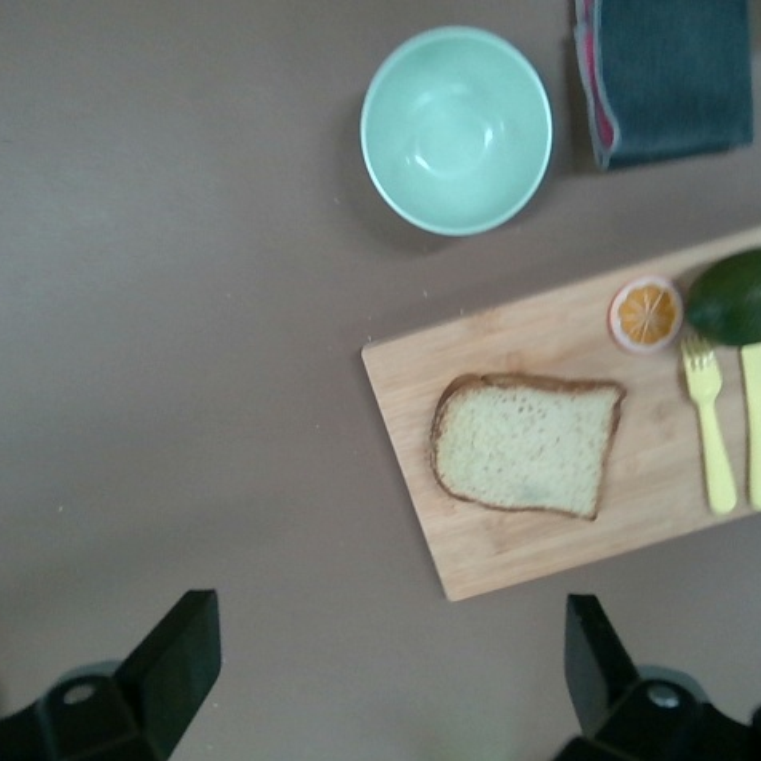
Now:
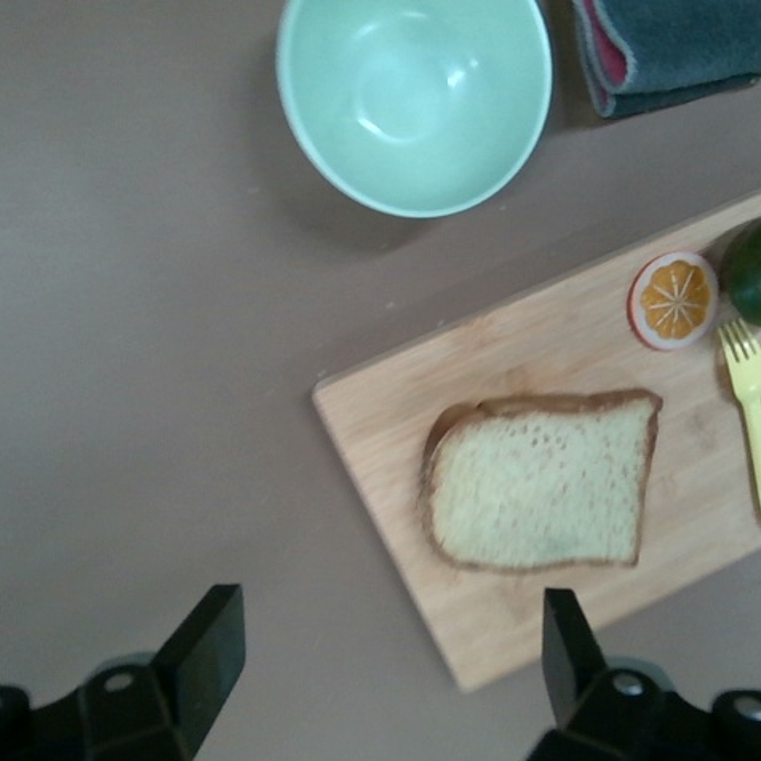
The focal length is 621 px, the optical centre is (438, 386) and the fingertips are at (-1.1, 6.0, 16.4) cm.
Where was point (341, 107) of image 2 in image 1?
[403, 148]
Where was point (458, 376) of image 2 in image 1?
[469, 352]
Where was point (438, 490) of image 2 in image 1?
[443, 435]
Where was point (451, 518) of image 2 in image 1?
[451, 459]
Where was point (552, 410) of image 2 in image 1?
[537, 386]
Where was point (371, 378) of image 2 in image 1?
[405, 345]
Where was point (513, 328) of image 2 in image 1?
[516, 322]
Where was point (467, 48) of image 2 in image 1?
[498, 113]
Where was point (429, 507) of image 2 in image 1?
[435, 448]
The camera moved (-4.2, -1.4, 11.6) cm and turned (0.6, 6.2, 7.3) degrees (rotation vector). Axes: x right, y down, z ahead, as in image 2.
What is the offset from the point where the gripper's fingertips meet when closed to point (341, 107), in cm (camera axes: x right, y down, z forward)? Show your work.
Match in image 1: (403, 148)
Lens distortion: small
With the camera's turn undone = (403, 148) rotated by (-0.6, -6.2, -7.3) degrees = (305, 163)
Parallax in y = 163 - 107 = 56 px
Pixels from centre = 163 - 386 = -223 px
Depth = (focal length * move down - pixels from centre * move ahead) / parallax = (621 * (-1.4) - (-223) * 11.6) / 56 = (-869.4 - (-2586.8)) / 56 = 1717.4 / 56 = 30.7 cm
Right of the camera = (x - centre x) * depth / focal length = (341 - 438) * 30.7 / 621 = -4.8 cm
Down from the camera = (y - centre y) * depth / focal length = (107 - 386) * 30.7 / 621 = -13.8 cm
Offset = (right, down, depth) - fingertips = (-4.8, -13.8, 30.7) - (-1.1, 6.0, 16.4) = (-3.7, -19.8, 14.3) cm
Is that point where the fingertips would close? no
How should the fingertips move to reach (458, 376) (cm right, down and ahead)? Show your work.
Match in image 1: (469, 352)
Lens distortion: small
With the camera's turn undone = (469, 352) rotated by (-0.6, -6.2, -7.3) degrees = (398, 359)
Parallax in x = 398 - 458 = -60 px
Pixels from centre = 398 - 438 = -40 px
Depth = (focal length * move right - pixels from centre * move ahead) / parallax = (621 * (-4.2) - (-40) * 11.6) / (-60) = (-2608.2 - (-464)) / (-60) = -2144.2 / (-60) = 35.7 cm
Right of the camera = (x - centre x) * depth / focal length = (458 - 438) * 35.7 / 621 = 1.1 cm
Down from the camera = (y - centre y) * depth / focal length = (376 - 386) * 35.7 / 621 = -0.6 cm
Offset = (right, down, depth) - fingertips = (1.1, -0.6, 35.7) - (-1.1, 6.0, 16.4) = (2.2, -6.6, 19.3) cm
Is that point where the fingertips would close? no
